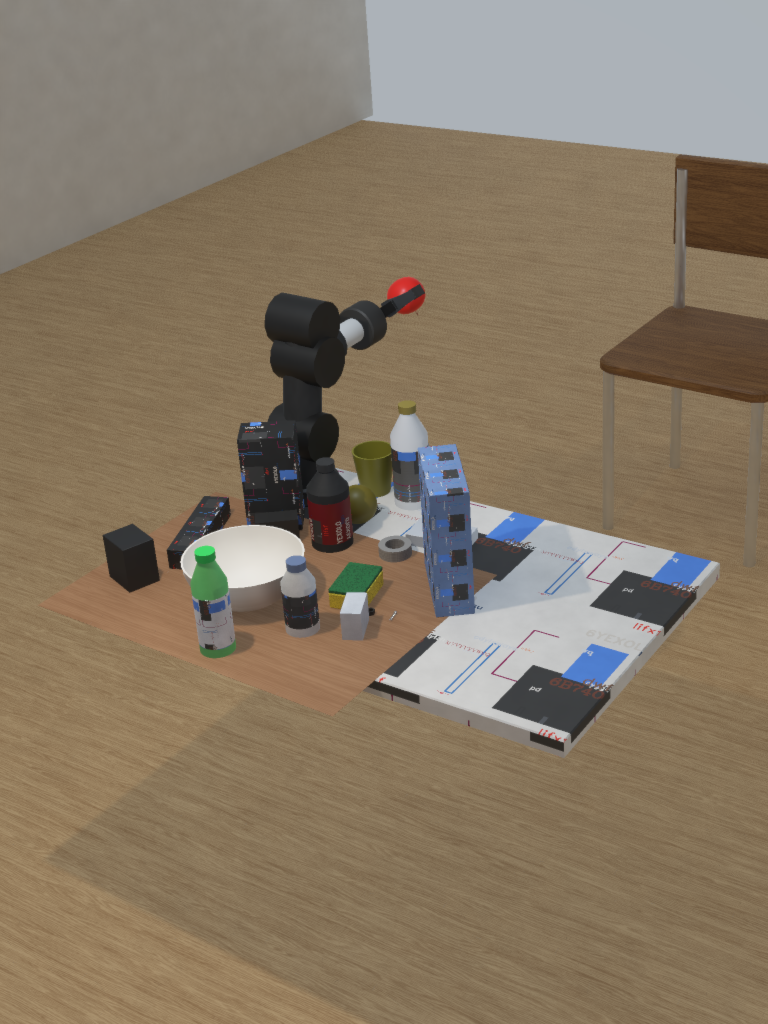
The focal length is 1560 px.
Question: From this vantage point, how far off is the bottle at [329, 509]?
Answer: 2.53 m.

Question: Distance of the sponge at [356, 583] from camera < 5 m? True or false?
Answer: True.

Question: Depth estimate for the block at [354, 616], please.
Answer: 2.31 m.

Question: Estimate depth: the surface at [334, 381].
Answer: 2.64 m.

